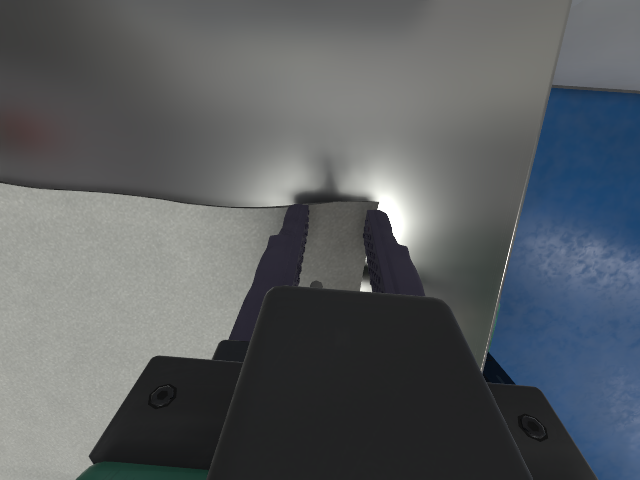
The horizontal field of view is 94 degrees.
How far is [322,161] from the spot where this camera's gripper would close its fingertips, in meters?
0.042

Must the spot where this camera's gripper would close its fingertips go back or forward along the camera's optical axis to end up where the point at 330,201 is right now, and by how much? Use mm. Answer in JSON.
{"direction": "forward", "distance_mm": 23}

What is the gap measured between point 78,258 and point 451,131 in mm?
253

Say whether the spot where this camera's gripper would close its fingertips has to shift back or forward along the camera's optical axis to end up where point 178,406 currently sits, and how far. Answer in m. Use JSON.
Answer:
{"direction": "back", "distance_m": 0.115}

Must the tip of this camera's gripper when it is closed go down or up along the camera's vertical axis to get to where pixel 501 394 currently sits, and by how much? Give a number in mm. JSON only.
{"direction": "down", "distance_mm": 41}

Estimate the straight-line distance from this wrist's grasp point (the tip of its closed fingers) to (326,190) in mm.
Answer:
30

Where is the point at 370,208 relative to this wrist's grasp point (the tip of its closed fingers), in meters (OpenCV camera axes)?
(0.022, -0.009, 0.018)

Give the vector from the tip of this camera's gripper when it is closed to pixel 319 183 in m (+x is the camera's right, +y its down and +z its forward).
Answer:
(-0.010, -0.025, 0.020)

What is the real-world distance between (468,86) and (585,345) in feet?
4.963

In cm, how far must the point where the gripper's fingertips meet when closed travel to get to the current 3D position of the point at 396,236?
5.0

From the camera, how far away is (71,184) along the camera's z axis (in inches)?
7.60

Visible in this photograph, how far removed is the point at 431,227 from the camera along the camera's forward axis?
0.634ft

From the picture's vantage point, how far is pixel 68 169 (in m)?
0.191

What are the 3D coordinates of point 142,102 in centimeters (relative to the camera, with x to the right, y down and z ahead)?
(-10.6, -8.2, 17.9)

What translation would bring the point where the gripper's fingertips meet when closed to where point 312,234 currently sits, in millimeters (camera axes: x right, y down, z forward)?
(-14, 7, 24)

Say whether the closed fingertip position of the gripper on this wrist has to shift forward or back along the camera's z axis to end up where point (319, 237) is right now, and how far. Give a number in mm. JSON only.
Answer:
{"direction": "forward", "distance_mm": 24}

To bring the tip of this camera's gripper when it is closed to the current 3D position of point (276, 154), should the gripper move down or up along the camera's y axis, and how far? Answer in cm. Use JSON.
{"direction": "up", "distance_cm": 4.2}

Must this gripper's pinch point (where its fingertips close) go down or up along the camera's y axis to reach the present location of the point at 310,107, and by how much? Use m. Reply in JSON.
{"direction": "up", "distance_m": 0.067}

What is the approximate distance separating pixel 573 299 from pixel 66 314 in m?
1.503

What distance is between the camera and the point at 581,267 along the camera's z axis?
44.30 inches
